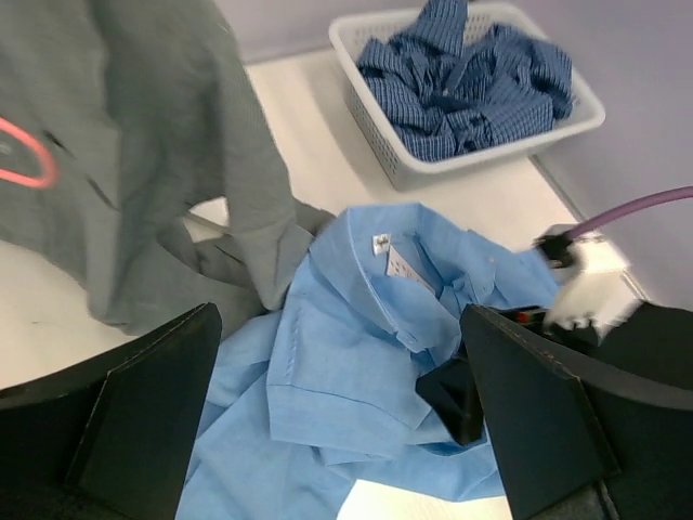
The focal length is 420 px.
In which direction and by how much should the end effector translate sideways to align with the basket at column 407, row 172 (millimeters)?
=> Right: 73mm.
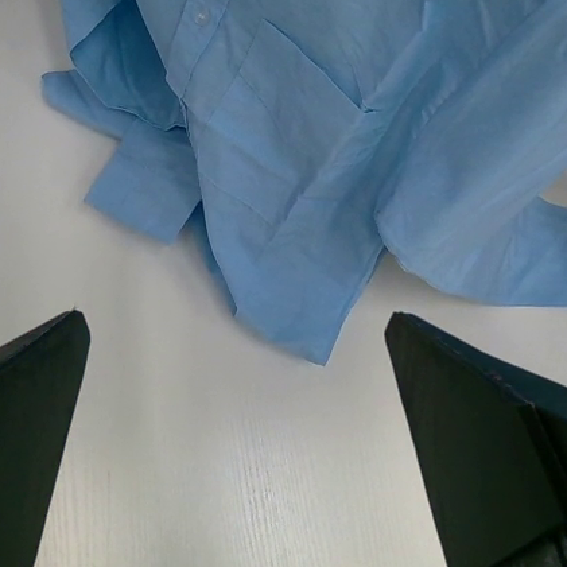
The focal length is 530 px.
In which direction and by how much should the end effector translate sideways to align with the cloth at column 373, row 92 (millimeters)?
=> Right: 80mm.
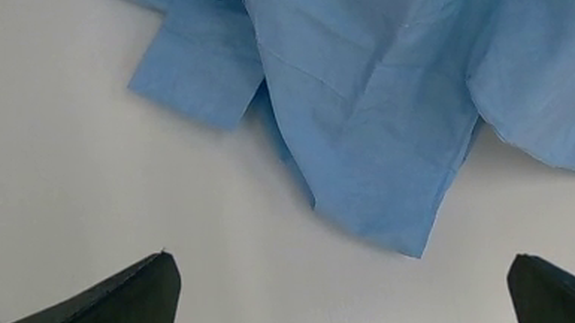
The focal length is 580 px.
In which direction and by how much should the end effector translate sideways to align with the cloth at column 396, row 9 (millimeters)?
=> Right: 26mm.
